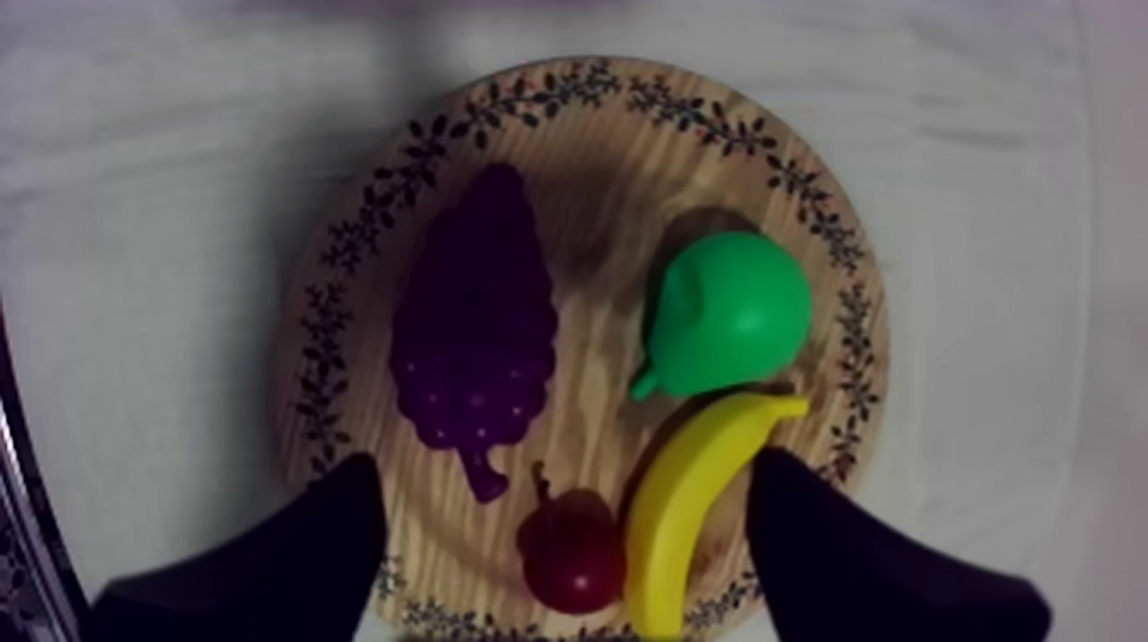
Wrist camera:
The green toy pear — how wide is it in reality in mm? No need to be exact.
roughly 61 mm
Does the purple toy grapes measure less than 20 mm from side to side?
no
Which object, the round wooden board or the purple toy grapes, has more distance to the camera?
It would be the round wooden board.
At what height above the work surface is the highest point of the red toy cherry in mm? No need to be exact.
It reaches 39 mm.
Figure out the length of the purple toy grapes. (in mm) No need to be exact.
It measures roughly 121 mm.
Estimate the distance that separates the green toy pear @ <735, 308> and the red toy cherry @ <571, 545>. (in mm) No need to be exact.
Roughly 124 mm in a straight line.
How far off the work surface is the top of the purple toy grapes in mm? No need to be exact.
Its top is 48 mm up.
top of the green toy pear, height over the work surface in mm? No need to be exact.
It reaches 56 mm.
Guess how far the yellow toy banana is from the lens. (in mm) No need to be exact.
That's 286 mm.
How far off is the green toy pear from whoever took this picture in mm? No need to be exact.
About 255 mm.
